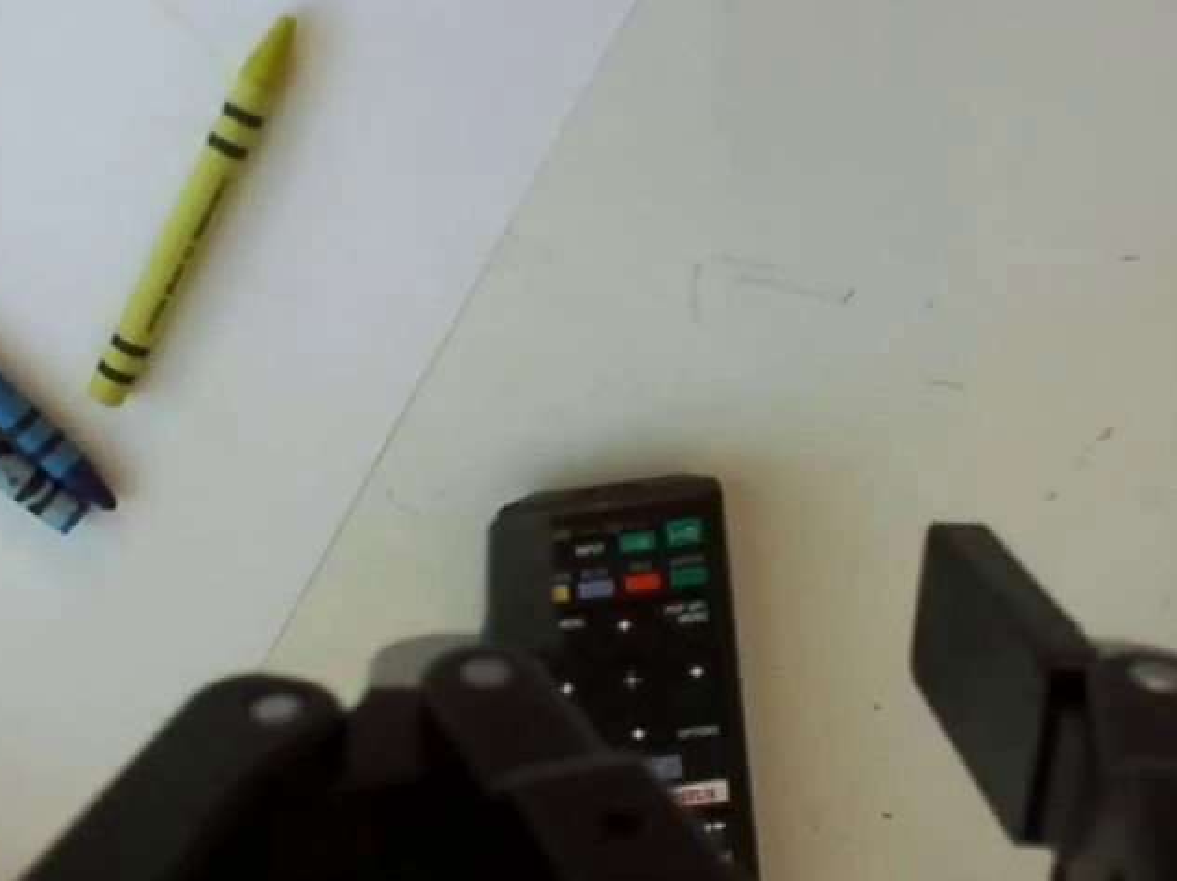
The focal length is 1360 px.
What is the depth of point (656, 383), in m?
0.28
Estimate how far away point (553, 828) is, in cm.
9.5
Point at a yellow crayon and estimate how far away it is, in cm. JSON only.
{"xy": [191, 215], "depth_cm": 25.8}
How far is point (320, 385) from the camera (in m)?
0.28
